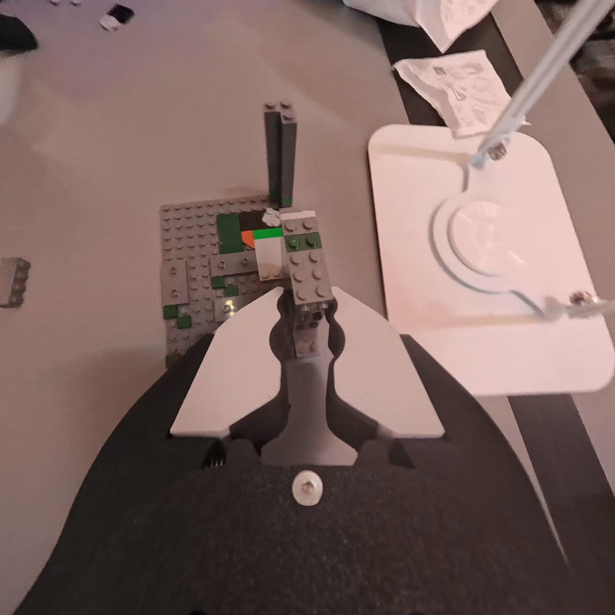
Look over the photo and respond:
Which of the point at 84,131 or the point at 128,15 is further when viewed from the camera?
the point at 128,15

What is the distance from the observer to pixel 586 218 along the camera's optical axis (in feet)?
0.73

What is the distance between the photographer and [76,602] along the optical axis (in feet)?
0.12

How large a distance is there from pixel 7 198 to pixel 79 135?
0.07 metres

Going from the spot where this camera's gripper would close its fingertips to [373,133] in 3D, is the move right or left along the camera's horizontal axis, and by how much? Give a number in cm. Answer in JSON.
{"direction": "right", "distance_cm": 5.8}

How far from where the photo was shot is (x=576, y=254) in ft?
0.68

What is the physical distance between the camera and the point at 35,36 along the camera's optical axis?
0.23 m

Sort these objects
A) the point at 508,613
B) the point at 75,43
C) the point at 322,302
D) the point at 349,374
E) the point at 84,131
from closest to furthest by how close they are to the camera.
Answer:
the point at 508,613
the point at 349,374
the point at 322,302
the point at 84,131
the point at 75,43

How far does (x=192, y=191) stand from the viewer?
0.655ft

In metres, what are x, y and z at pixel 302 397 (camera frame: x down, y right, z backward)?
(0.058, -0.003, -0.167)

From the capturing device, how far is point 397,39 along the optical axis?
262 mm

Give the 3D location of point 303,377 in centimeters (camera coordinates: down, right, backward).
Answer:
(4.6, -0.3, -17.0)

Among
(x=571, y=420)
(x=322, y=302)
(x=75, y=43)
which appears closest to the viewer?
(x=322, y=302)

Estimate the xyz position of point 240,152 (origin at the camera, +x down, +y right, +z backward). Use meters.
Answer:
(-0.127, -0.055, -0.212)

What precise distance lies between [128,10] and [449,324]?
39.6cm

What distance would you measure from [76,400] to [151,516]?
0.16 meters

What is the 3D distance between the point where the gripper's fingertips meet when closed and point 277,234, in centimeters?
7.0

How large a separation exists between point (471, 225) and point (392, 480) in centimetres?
20.7

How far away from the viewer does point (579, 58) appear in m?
1.39

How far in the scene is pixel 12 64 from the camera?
0.22m

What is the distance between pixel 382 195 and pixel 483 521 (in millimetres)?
209

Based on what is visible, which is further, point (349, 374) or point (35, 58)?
point (35, 58)

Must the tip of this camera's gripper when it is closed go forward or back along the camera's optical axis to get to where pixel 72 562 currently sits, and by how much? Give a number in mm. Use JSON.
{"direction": "back", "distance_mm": 101}

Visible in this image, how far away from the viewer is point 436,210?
0.682 ft

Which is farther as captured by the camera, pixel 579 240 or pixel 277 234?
pixel 579 240

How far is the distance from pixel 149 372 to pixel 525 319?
0.864ft

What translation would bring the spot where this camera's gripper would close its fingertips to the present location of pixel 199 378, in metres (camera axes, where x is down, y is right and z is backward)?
(0.030, -0.032, 0.067)
